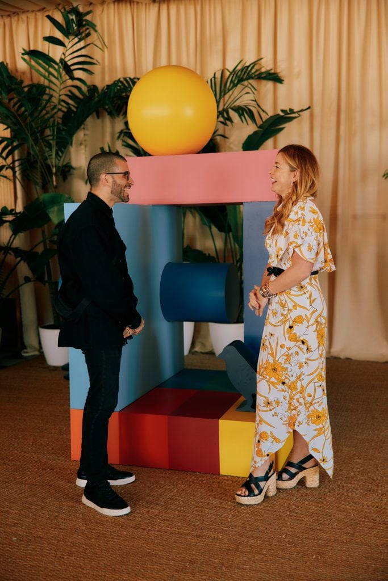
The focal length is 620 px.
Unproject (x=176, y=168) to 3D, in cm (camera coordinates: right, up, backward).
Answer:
(-8, 58, -294)

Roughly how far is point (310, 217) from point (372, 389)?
210 cm

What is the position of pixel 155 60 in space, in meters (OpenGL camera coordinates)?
(-0.32, 1.92, -5.16)

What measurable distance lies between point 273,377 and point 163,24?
3751 mm

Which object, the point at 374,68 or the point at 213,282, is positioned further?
the point at 374,68

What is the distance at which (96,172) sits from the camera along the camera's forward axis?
2.36 m

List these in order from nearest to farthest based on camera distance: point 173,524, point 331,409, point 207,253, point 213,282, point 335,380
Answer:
point 173,524, point 213,282, point 331,409, point 335,380, point 207,253

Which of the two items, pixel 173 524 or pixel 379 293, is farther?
pixel 379 293

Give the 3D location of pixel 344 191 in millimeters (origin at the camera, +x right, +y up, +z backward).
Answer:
(1170, 770, -4809)

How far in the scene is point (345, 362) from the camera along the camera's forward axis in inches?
187

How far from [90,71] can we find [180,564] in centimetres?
388

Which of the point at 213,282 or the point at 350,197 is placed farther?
the point at 350,197

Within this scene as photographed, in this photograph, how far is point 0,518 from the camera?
2320mm

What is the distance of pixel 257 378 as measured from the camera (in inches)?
96.9

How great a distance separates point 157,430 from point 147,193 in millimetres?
1131

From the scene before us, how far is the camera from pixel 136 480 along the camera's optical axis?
8.73 ft

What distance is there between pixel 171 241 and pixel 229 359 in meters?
0.89

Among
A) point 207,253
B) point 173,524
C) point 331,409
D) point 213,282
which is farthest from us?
point 207,253

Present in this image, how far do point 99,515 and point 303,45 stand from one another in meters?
3.88

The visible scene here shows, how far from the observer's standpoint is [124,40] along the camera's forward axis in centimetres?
520

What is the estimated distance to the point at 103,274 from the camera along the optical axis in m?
2.22

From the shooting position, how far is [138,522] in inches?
89.5

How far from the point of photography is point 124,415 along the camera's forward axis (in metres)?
2.84
